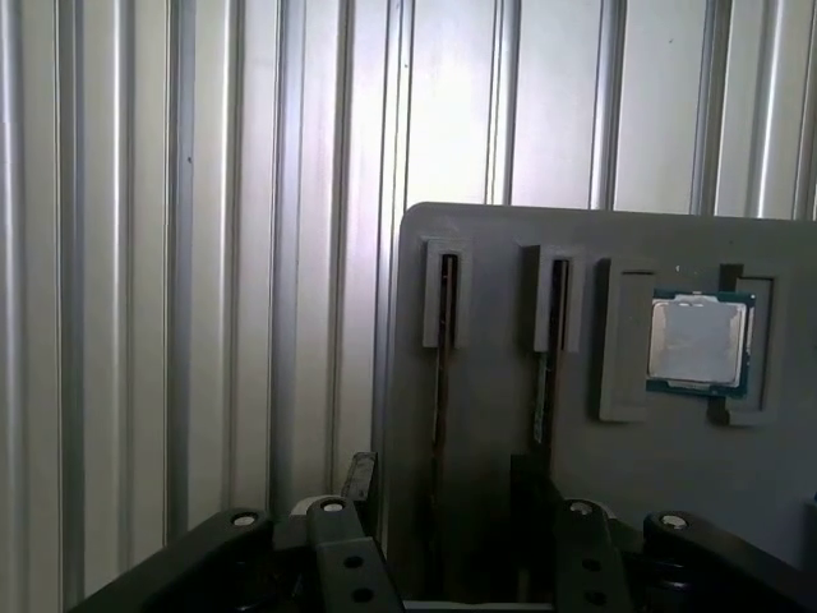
Distance of the grey holder block at (626, 277) relative to the square processor at (702, 331)?
3.3 cm
Next: overall length of the grey holder block at (626, 277).
5.7 cm
What would you say the width of the grey holder block at (626, 277) is?
1.7 cm
What's the square processor at (702, 331)'s width?
3.4 cm
Depth to the square processor at (702, 331), please.
17.6 cm
